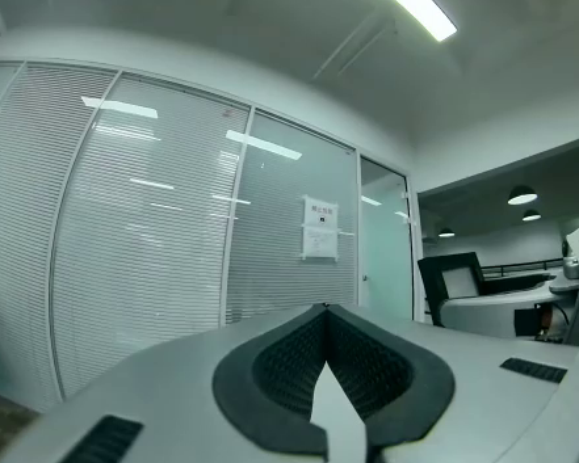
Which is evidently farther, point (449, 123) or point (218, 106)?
point (449, 123)

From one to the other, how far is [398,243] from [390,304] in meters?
0.72

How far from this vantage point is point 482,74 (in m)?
1.35

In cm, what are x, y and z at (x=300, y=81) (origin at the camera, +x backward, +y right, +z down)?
(-171.8, 6.0, -153.6)

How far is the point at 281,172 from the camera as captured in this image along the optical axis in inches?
60.14

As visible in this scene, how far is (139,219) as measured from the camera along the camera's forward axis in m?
1.10

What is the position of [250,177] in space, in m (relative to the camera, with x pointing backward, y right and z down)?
(-1.419, -0.293, -0.388)

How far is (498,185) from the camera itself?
125.92 inches

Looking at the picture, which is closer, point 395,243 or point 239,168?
point 239,168

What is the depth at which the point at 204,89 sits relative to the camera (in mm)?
1293

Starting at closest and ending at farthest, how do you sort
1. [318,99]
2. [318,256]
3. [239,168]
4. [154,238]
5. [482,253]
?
[154,238] < [239,168] < [318,256] < [318,99] < [482,253]

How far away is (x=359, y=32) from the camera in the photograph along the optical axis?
4.871 ft

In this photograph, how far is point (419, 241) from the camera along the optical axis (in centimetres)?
222.9

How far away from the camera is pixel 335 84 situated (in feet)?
6.33

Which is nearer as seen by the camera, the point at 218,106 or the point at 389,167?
the point at 218,106

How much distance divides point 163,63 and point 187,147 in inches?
32.45

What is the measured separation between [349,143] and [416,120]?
1.63 m

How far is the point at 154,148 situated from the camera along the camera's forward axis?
1157 mm

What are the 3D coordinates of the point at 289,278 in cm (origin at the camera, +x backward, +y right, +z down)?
(-145.8, -0.4, 34.9)

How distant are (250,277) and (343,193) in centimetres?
110.0

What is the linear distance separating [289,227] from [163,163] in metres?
0.98

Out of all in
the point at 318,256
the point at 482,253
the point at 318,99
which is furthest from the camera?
the point at 482,253

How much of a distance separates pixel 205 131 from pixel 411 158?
265.6 cm
